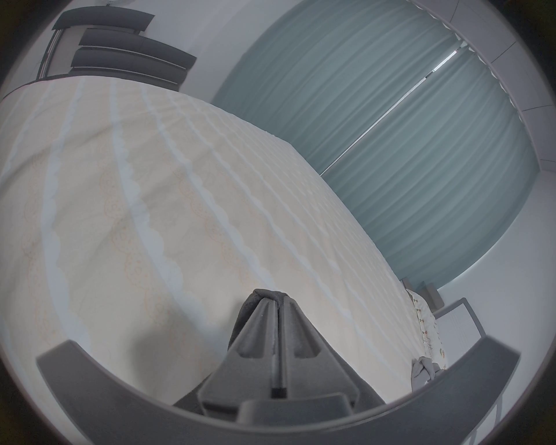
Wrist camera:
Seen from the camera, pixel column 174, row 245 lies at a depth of 106 mm.
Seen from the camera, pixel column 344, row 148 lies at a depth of 1114 mm.
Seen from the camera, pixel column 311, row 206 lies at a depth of 405 mm.
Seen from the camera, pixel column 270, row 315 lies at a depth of 71 mm.
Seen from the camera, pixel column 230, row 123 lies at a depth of 419 mm.
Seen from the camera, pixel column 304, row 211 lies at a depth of 341 mm.
